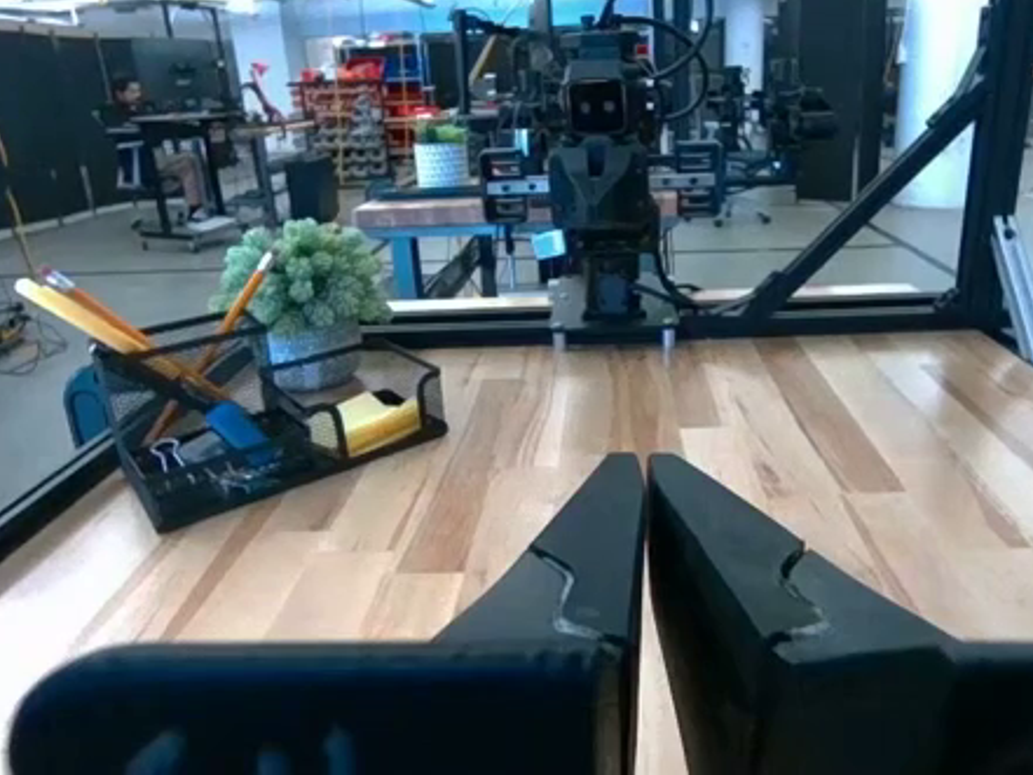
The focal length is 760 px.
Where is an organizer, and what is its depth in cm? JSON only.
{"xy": [197, 478], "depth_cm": 48.6}
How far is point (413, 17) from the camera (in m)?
4.33
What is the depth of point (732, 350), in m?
0.74
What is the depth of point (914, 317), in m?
0.77
